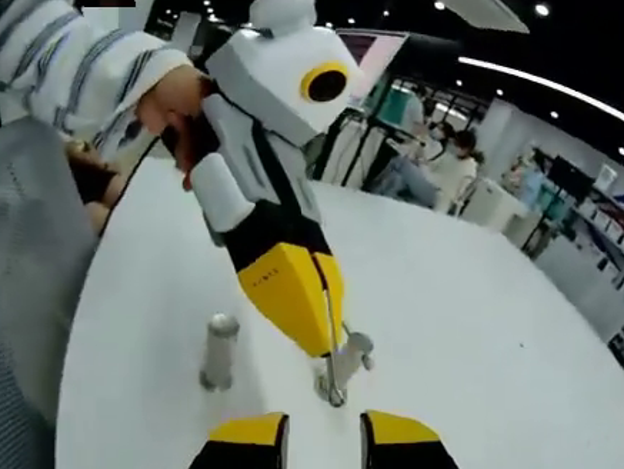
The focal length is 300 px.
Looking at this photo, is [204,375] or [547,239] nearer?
[204,375]

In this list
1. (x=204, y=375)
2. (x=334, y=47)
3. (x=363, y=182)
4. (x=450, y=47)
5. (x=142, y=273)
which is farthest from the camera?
(x=363, y=182)

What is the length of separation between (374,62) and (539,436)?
0.81 m

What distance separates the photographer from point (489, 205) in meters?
2.97

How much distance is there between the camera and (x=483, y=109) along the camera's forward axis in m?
4.82

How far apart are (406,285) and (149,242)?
0.35 m

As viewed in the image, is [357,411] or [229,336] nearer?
[229,336]

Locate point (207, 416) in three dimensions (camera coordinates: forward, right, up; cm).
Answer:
(17.5, -7.4, -12.4)

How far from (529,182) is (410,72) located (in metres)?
3.07

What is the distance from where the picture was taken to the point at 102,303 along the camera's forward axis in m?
0.22

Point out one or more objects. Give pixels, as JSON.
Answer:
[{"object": "cotter pin", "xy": [333, 352]}]

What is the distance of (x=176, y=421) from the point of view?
163 millimetres

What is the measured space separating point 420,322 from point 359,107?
52.4 cm

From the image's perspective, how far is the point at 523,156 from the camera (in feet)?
14.33

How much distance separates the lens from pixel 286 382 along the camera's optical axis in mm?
222

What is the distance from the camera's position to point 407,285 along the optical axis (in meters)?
0.42

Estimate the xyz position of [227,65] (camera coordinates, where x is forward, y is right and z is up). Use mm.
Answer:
(136, -43, 89)

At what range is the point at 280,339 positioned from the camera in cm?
26.2
